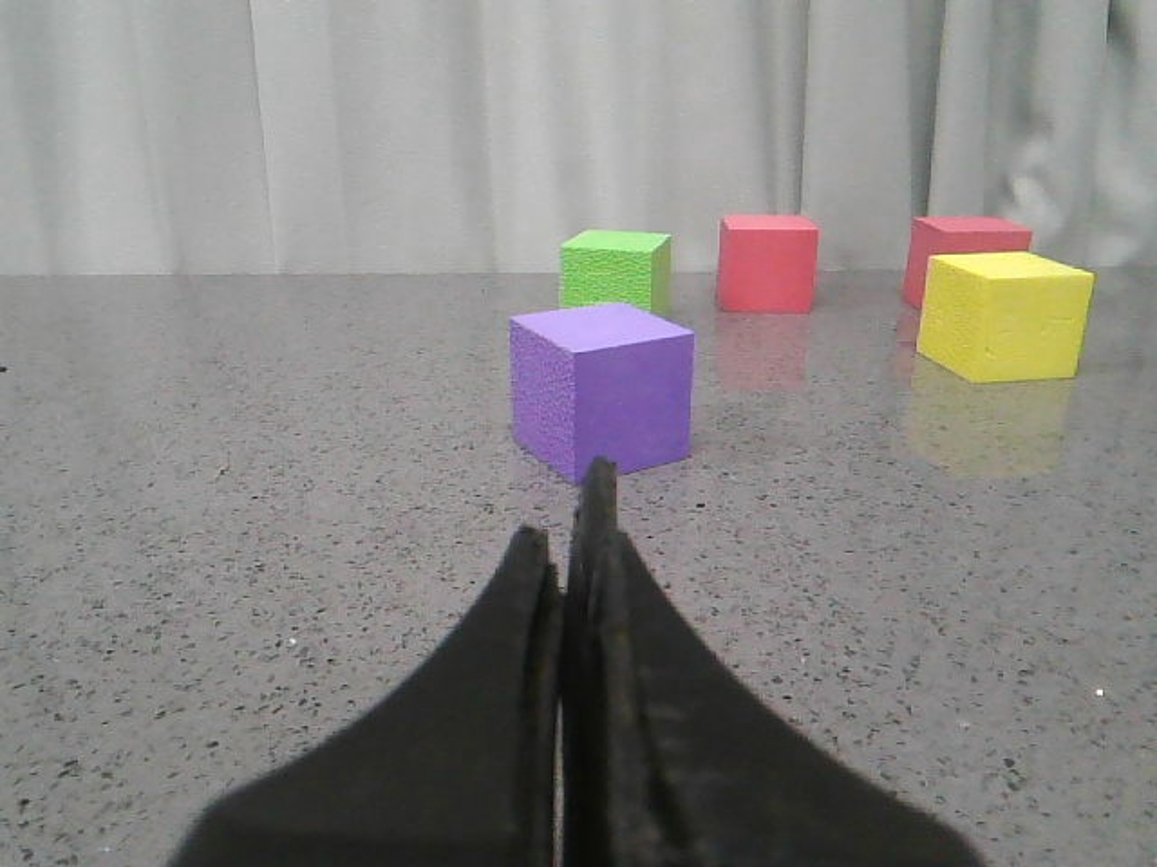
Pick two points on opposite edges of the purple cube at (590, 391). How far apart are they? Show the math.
Real span ≈ 8.2 cm
Edge pixels: (512, 395), (689, 388)
Span in the image = √((689 - 512)² + (395 - 388)²) = 177 px
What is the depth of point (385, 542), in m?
0.33
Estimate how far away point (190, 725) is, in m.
0.24
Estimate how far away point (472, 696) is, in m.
0.07
